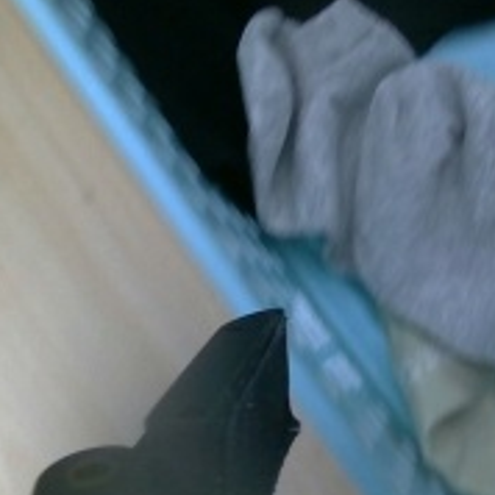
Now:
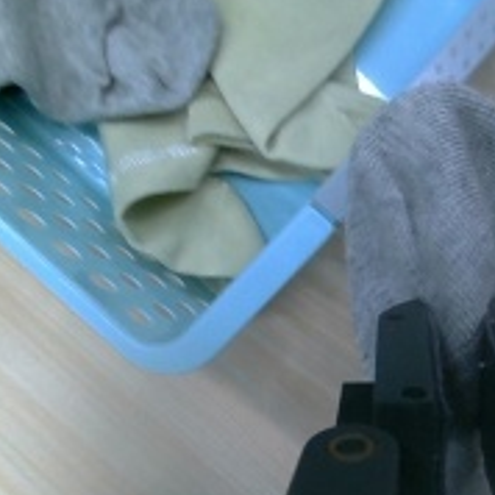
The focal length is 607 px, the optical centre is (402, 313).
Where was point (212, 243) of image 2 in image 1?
[491, 455]
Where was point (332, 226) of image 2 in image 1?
out of view
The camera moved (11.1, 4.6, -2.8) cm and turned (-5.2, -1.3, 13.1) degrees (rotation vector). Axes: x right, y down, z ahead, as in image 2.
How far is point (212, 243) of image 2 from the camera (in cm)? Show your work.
In image 1: (491, 455)
Lens distortion: small
Without the rotation = (491, 455) rotated by (5.2, 1.3, -13.1) degrees = (527, 374)
Disparity in x = 527 − 212 = 315 px
Pixels from centre = 527 − 402 = 125 px
Depth = (focal length × move right − pixels from centre × move ahead) ÷ disparity = (607 × 11.1 − 125 × (-2.8)) ÷ 315 = (6737.7 − (-350)) ÷ 315 = 7087.7 ÷ 315 = 22.5 cm
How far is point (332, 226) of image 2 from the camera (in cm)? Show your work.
In image 1: out of view, so can't triangulate
Depth ≈ 16.4 cm
